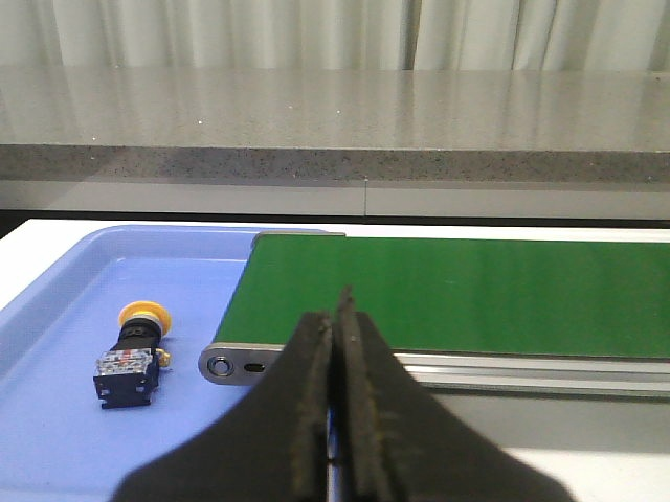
the button at (x=134, y=355)-the blue tray at (x=62, y=313) closer to camera: button
the spot at pixel (x=629, y=60)-the spot at pixel (x=183, y=316) closer to camera: spot at pixel (x=183, y=316)
the spot at pixel (x=385, y=408)-the spot at pixel (x=418, y=294) closer to camera: spot at pixel (x=385, y=408)
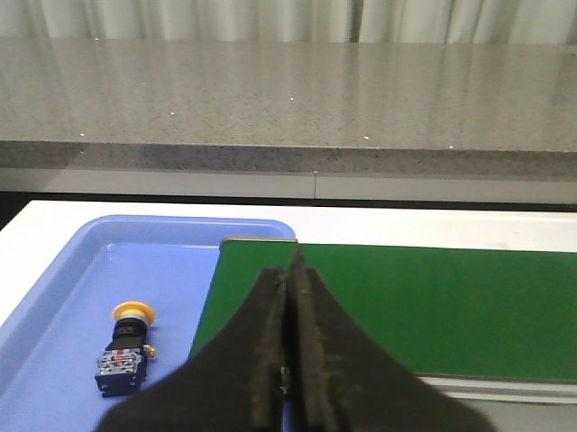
the shallow blue plastic tray at (x=63, y=306)-the spot at pixel (x=162, y=247) closer to camera: shallow blue plastic tray at (x=63, y=306)
the spot at pixel (x=42, y=158)-the green conveyor belt at (x=433, y=306) closer to camera: green conveyor belt at (x=433, y=306)
the yellow-capped black push-button at (x=125, y=350)-the spot at pixel (x=504, y=391) closer to camera: spot at pixel (x=504, y=391)
